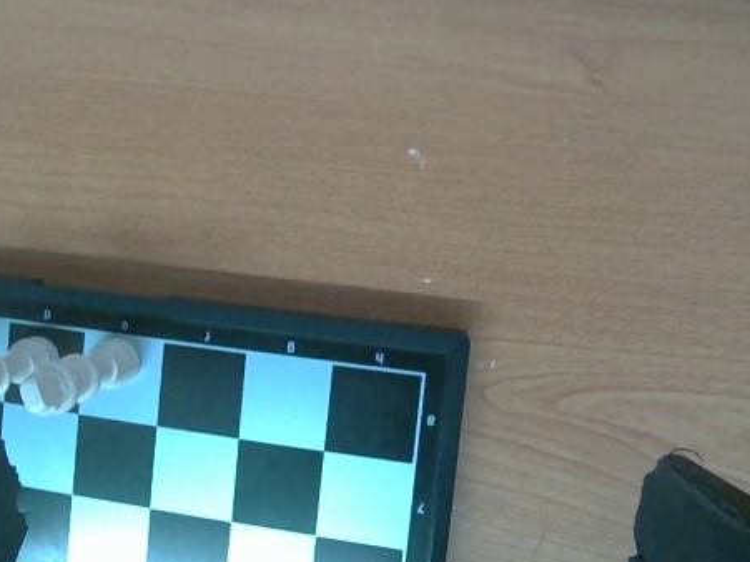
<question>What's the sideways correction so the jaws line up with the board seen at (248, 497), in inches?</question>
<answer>1.2 inches left, approximately.</answer>
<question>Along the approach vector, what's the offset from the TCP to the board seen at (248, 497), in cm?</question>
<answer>About 10.3 centimetres, forward only.</answer>
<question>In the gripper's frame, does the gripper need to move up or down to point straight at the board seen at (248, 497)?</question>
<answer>Move the gripper down.</answer>
